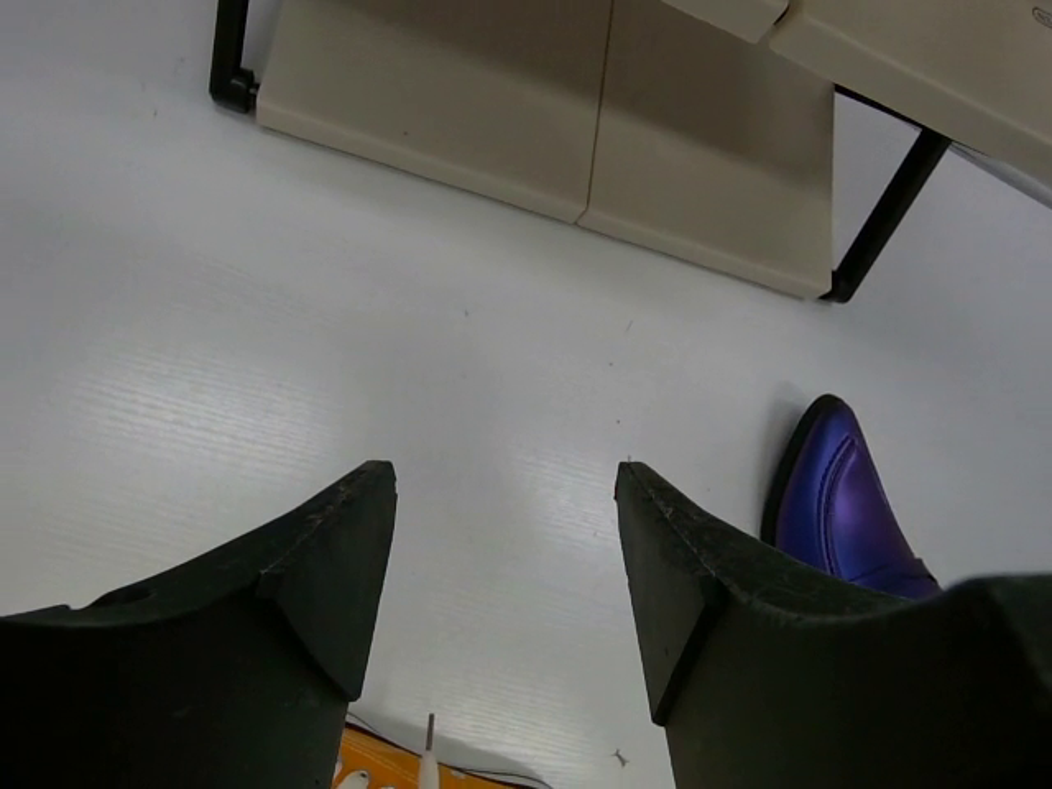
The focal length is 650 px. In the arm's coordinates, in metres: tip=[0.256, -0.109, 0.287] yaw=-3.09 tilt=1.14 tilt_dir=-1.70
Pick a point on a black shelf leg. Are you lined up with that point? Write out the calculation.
Black shelf leg: pixel (232, 83)
Spot straight below the gripper: (361, 519)
Gap right in the picture ≈ -0.095 m
Gap up in the picture ≈ 0.264 m
Picture right, in the arm's axes = (cos(yaw), sin(yaw)) = (cos(-3.09), sin(-3.09)) = (-0.999, -0.052)
Picture up, in the arm's axes = (-sin(yaw), cos(yaw)) = (0.052, -0.999)
Move = gap right · picture right + gap up · picture up = -0.095 · (-0.999, -0.052) + 0.264 · (0.052, -0.999) = (0.109, -0.259) m
Goal = tip + move = (0.256, -0.109) + (0.109, -0.259) = (0.365, -0.368) m
Length of the move = √(0.109² + (-0.259)²) = 0.281 m
Lined up (within 0.02 m)? 0.281 ≥ 0.02, so no
